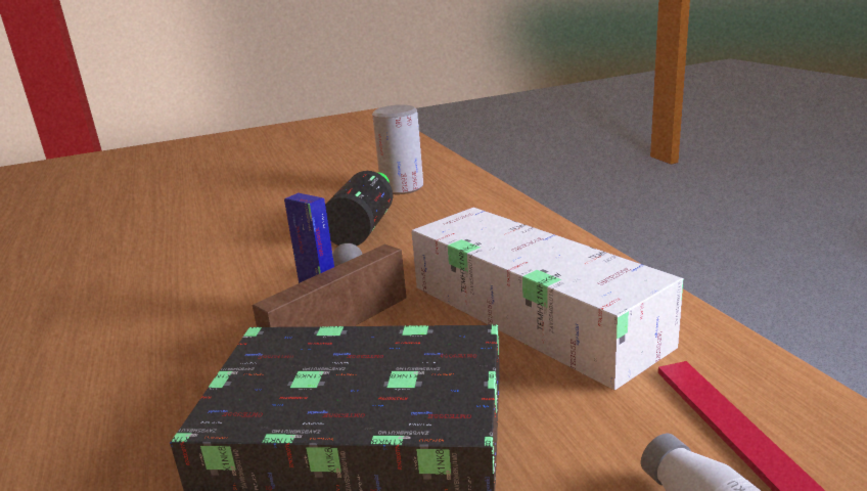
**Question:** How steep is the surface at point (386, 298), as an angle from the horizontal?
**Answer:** Around 90°.

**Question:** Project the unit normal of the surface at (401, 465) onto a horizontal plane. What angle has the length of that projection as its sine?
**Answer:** Around 90°.

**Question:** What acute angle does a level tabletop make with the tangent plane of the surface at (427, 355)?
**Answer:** Around 0°.

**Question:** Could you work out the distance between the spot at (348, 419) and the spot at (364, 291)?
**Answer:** Around 217 millimetres.

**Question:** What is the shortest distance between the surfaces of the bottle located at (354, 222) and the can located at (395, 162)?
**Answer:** Around 36 millimetres.

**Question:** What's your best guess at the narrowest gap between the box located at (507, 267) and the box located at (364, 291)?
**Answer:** Around 21 millimetres.

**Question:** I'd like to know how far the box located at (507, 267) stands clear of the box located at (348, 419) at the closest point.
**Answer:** Around 45 millimetres.

